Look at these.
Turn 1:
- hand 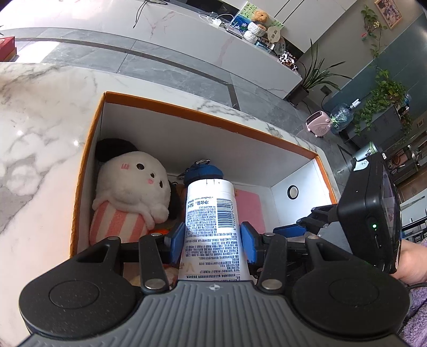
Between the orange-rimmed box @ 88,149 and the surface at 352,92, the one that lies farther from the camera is the surface at 352,92.
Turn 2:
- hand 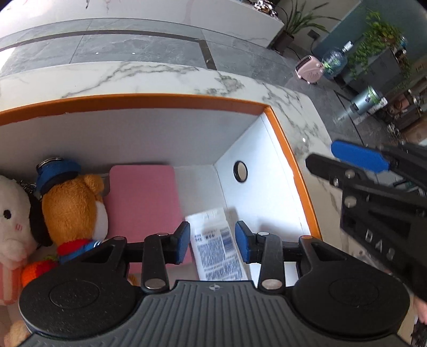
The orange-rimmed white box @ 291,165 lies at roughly 14.9 cm from the camera.
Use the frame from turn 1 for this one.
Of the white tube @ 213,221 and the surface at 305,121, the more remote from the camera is the surface at 305,121.
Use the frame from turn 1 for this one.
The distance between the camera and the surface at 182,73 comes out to 112.3 cm.
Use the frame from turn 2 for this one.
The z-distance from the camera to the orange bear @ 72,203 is 11.5 cm.
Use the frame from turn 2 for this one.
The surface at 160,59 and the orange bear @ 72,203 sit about 98.6 cm from each other.
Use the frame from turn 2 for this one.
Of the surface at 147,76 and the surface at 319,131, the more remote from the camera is the surface at 319,131.
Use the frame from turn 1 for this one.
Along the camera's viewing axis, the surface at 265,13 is 112.8 cm out.
